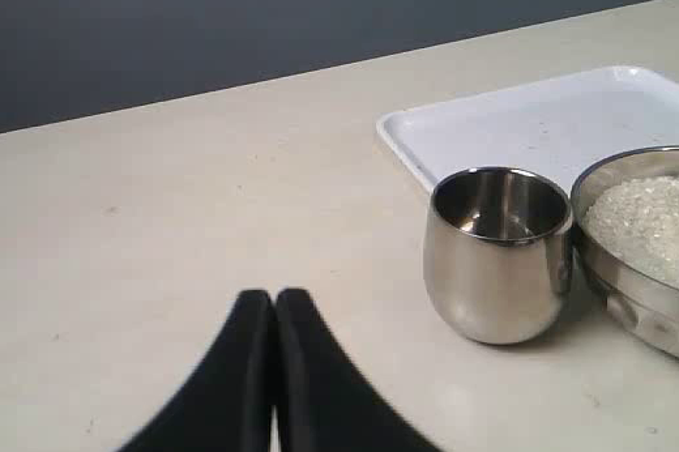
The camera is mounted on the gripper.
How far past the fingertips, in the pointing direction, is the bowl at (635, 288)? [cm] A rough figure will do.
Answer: 18 cm or so.
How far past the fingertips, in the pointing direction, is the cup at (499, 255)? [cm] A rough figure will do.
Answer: 19 cm or so.
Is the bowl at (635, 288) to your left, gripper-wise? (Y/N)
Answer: N
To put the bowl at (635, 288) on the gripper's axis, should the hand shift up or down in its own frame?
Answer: Shift down.
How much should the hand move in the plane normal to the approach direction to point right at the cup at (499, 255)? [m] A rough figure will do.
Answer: You'd move 0.12 m to the right and 0.08 m down.
